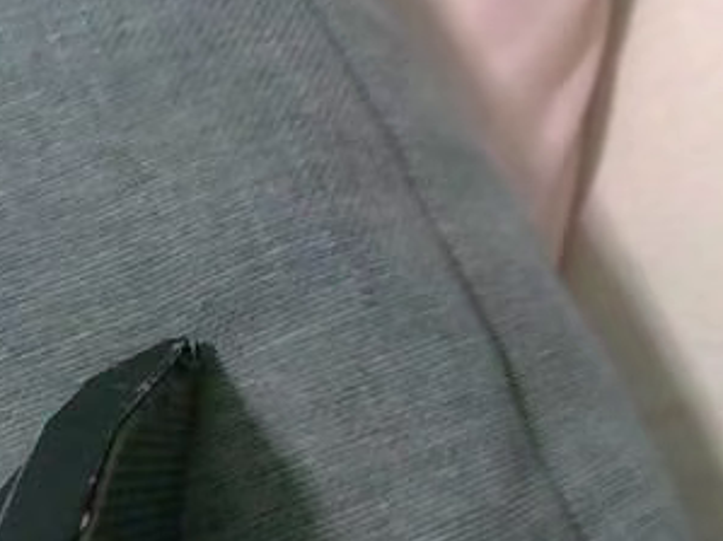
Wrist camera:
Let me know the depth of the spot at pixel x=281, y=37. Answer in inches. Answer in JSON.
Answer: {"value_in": 4.7}
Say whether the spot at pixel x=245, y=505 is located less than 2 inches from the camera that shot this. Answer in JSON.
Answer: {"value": false}
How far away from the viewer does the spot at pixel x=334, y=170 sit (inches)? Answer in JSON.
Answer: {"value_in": 4.5}
